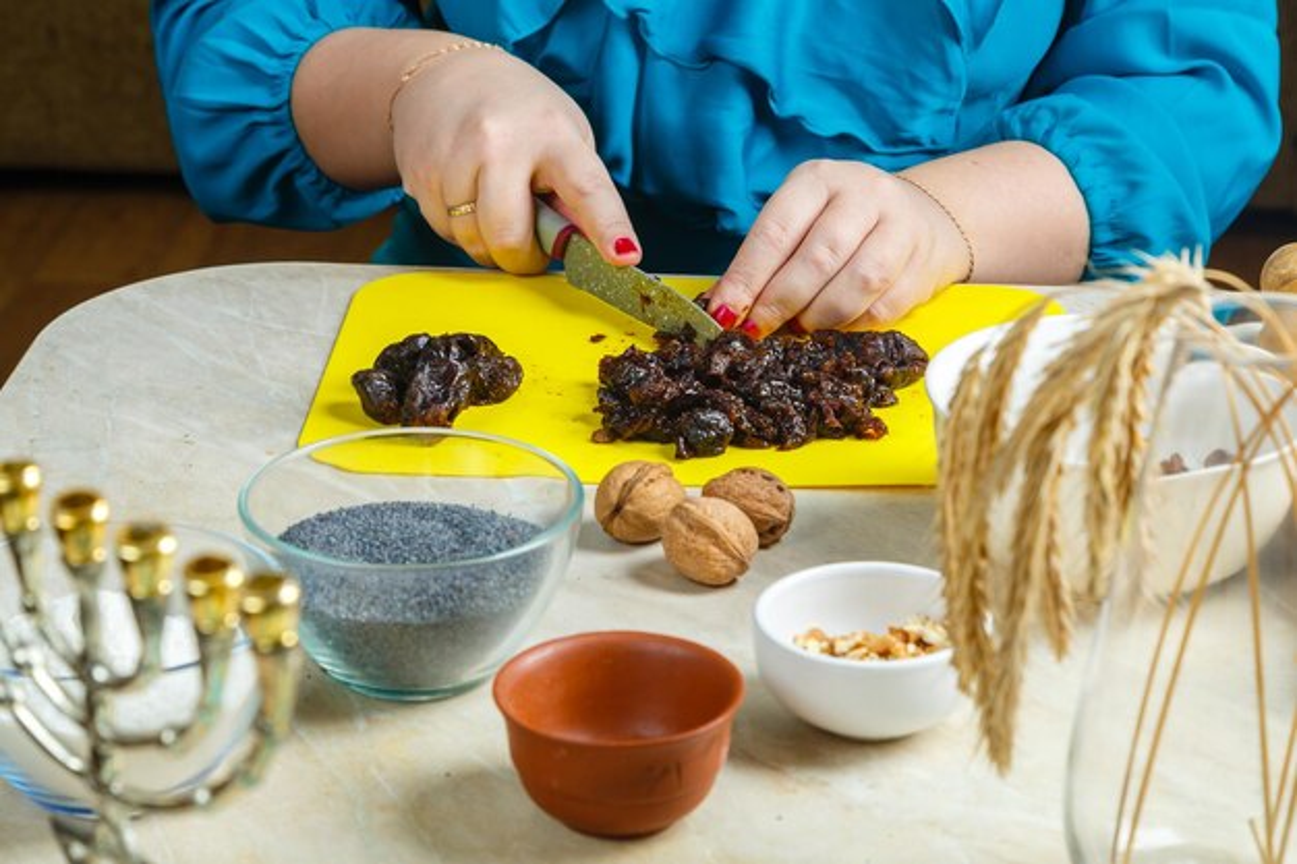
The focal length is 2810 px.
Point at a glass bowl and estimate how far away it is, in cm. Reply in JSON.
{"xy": [417, 550], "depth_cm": 124.1}
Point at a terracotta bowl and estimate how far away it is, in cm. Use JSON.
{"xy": [618, 728], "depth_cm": 115.8}
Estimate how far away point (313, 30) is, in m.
1.857
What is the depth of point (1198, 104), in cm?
184.2
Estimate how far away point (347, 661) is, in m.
1.212
